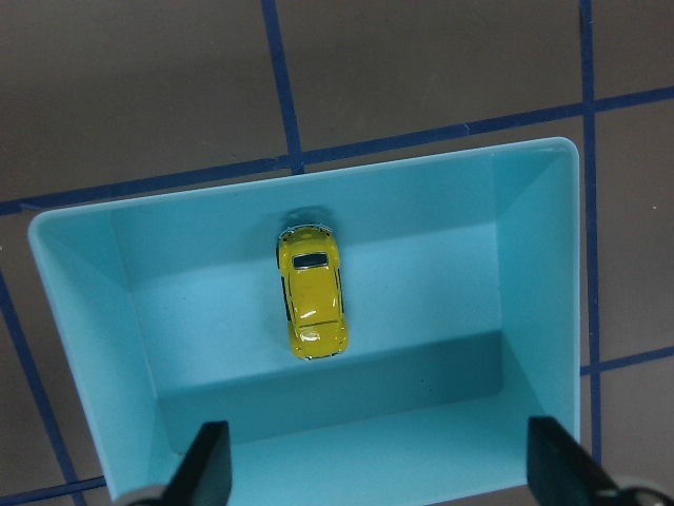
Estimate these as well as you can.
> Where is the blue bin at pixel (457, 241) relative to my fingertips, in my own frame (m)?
It needs 0.085 metres to the right, 0.045 metres up and 0.247 metres forward.
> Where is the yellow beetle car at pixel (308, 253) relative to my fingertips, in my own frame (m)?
It needs 0.036 metres to the left, 0.040 metres up and 0.201 metres forward.
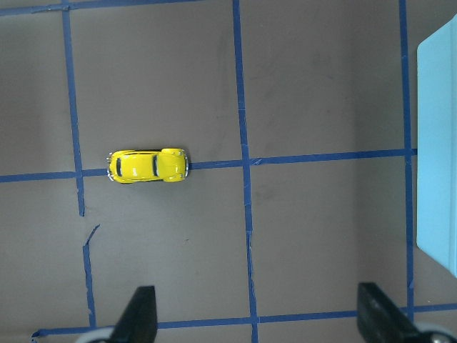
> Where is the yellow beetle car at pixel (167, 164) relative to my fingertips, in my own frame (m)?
It needs 0.098 metres to the left, 0.041 metres up and 0.293 metres forward.
